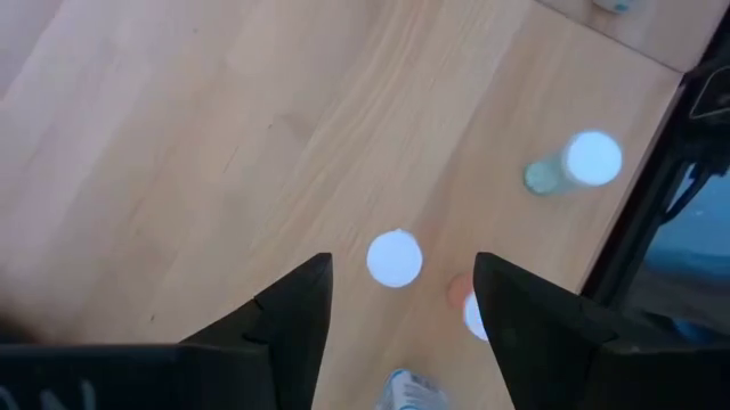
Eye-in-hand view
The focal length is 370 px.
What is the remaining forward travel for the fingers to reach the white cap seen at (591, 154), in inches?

3.2 in.

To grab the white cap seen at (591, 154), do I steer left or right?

Right.

